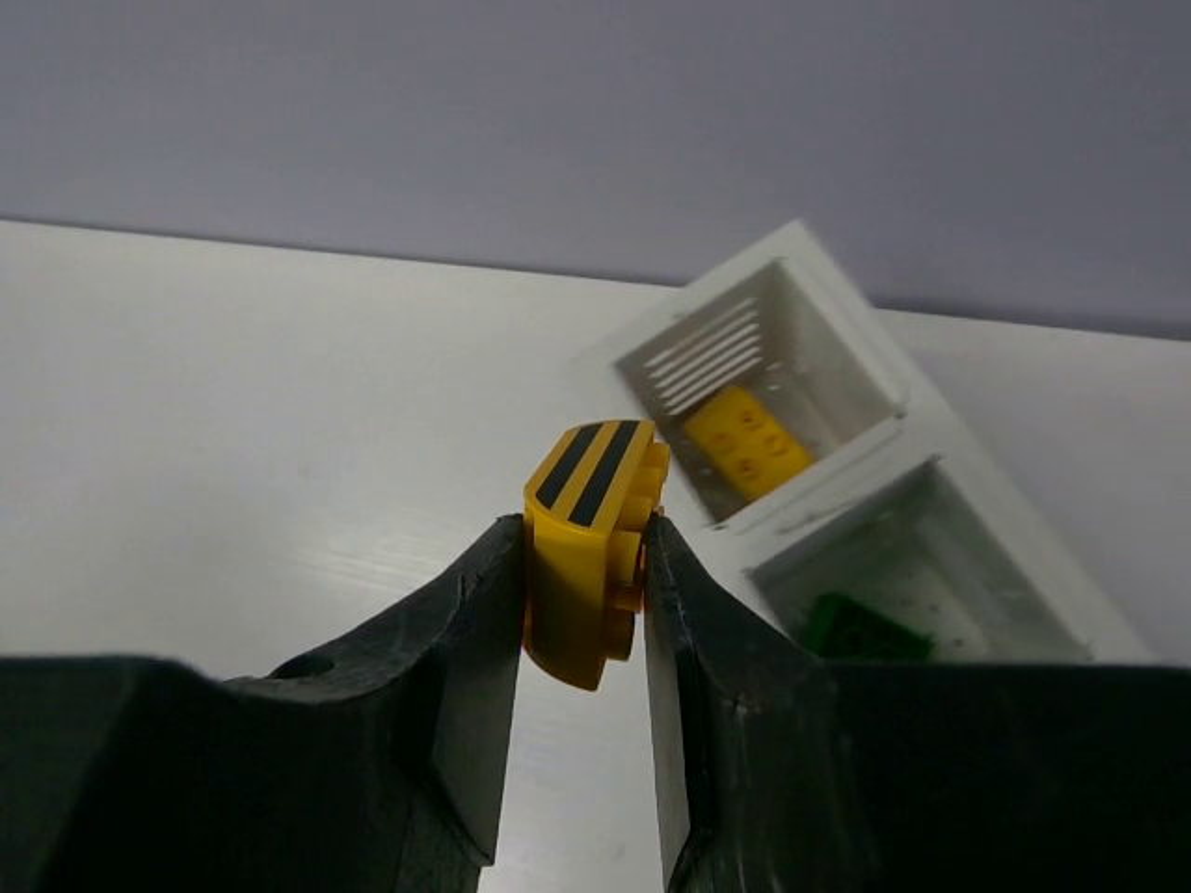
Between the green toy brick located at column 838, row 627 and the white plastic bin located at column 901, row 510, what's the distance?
About 64 mm

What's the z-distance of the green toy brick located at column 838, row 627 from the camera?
About 318 mm

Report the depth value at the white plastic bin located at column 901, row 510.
About 338 mm

